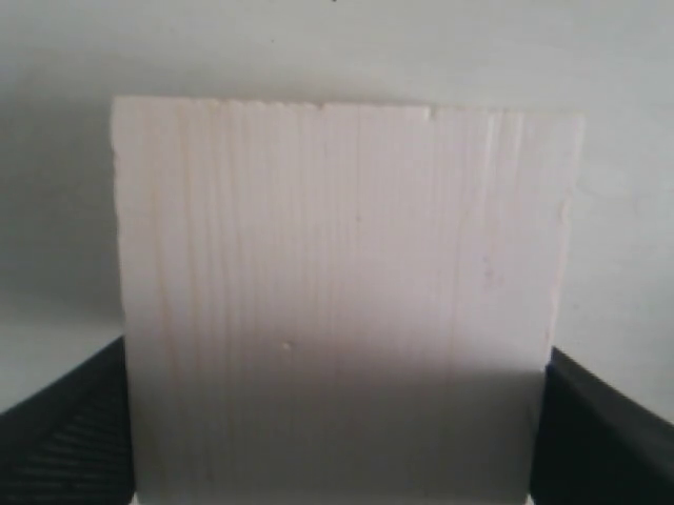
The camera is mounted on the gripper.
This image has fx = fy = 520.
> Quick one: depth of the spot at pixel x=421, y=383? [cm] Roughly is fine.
9
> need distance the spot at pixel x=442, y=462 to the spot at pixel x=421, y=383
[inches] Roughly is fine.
1
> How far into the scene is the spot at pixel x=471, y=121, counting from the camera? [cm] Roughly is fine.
9
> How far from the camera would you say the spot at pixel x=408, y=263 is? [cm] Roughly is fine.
9
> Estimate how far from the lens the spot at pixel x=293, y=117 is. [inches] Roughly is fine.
3
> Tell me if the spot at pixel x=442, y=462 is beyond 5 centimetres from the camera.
yes
